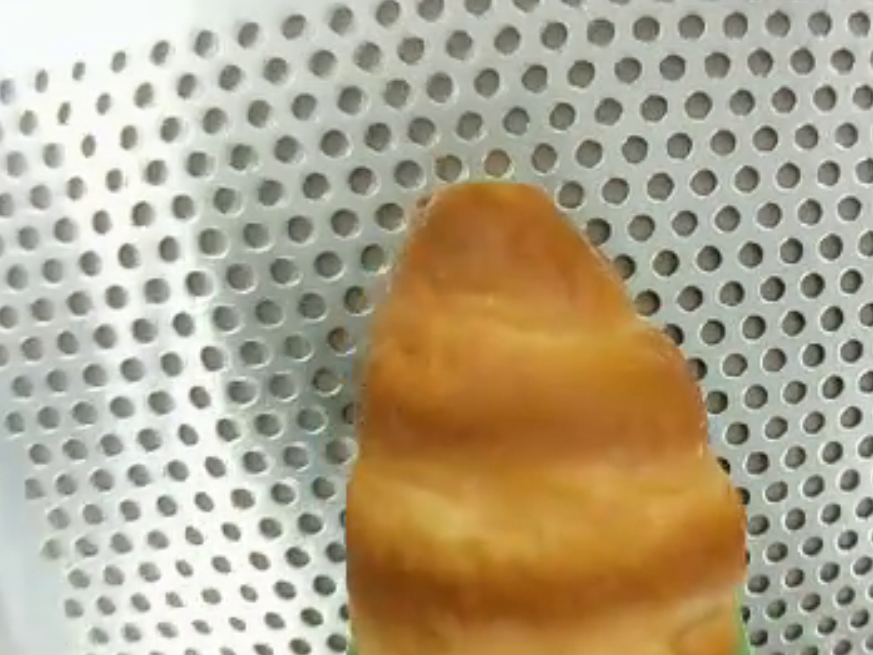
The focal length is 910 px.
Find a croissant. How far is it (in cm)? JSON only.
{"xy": [550, 545], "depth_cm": 10.9}
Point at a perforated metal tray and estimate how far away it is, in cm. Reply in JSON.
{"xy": [866, 96], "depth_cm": 15.8}
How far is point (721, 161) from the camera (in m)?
0.157
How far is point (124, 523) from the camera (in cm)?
16.7
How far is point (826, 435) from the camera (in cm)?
17.7
